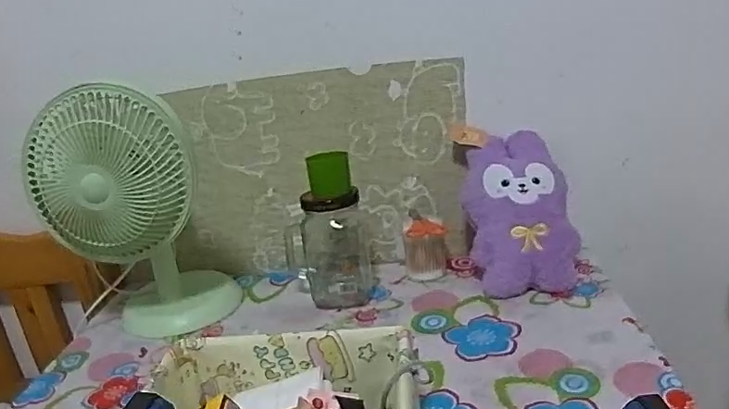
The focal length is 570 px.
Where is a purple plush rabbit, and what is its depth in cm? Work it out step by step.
Position in the image: (526, 244)
Edge pixels: (473, 223), (566, 207)
Span in the image = √((566 - 473)² + (223 - 207)²) = 94 px
True span ≈ 11.8 cm
Depth = focal length × true span / span in the image = 570 × 11.8 / 94 = 71.6 cm
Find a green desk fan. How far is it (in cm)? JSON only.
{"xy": [109, 165], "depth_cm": 55.1}
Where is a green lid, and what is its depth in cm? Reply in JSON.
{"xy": [331, 178], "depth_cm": 65.8}
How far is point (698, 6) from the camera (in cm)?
69.8
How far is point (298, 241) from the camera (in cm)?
82.5
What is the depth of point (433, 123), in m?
0.766
